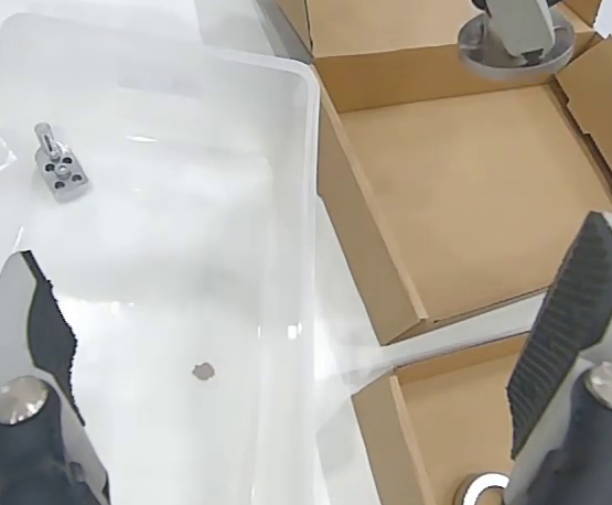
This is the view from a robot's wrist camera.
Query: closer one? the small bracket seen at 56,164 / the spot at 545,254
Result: small bracket seen at 56,164
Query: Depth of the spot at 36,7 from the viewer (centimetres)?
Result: 41.1
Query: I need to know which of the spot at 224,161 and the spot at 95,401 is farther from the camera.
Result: spot at 224,161
